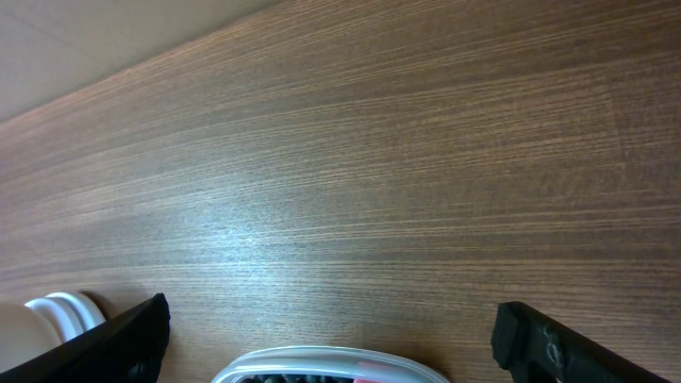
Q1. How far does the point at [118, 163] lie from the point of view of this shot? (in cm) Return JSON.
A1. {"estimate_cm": 38.6}

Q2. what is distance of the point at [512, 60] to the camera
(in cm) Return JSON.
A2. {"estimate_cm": 23.6}

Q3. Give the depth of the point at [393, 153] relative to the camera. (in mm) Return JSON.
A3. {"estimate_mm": 259}

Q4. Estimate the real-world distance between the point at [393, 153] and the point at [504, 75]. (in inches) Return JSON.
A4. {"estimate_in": 3.7}

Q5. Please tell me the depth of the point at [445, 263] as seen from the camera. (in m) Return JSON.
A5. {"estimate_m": 0.232}

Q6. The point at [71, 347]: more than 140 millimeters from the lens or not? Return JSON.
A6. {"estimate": false}

